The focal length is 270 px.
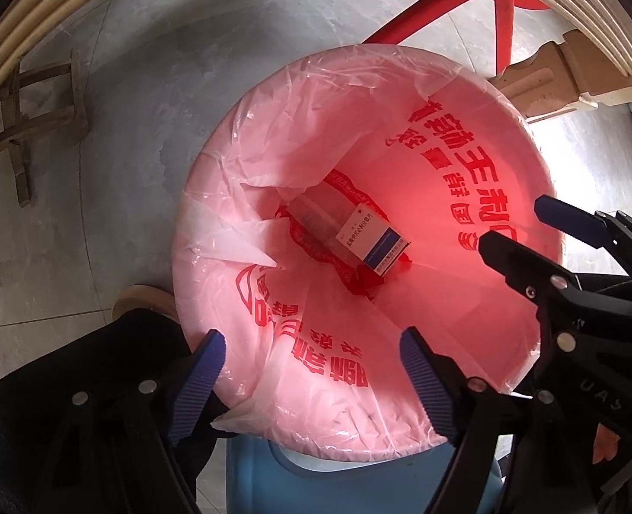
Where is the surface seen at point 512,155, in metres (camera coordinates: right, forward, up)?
(0.141, 0.142, 0.074)

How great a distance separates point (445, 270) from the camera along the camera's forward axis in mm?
276

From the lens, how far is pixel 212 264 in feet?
0.417

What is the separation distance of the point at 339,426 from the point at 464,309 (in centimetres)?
16.2

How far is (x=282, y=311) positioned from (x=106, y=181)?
389 millimetres

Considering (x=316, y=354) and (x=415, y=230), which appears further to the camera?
(x=415, y=230)

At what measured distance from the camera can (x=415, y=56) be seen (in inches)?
4.24

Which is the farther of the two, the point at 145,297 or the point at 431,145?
the point at 145,297

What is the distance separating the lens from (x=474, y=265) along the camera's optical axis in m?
0.226

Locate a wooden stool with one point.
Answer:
(25, 114)

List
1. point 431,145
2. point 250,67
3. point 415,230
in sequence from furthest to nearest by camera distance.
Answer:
point 250,67 → point 415,230 → point 431,145

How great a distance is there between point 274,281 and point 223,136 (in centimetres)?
18.0

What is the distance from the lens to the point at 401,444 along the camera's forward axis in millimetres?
142

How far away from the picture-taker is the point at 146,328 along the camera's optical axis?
0.224m

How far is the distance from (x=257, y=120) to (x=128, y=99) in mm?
436

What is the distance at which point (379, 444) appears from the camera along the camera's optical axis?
0.469 ft

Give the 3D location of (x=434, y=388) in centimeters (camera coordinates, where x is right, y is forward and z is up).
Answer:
(4.1, 7.8, -4.5)

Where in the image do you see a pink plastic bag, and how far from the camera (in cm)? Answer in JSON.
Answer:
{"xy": [465, 167], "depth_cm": 19.4}

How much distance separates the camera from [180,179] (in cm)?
35.9
